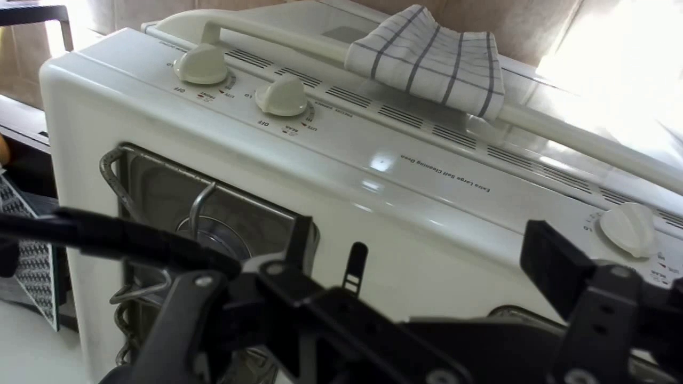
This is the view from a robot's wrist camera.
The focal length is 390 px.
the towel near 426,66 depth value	0.409 meters
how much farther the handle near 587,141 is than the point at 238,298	0.283 meters
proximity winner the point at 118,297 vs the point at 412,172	The point at 412,172
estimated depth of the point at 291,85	0.370 meters
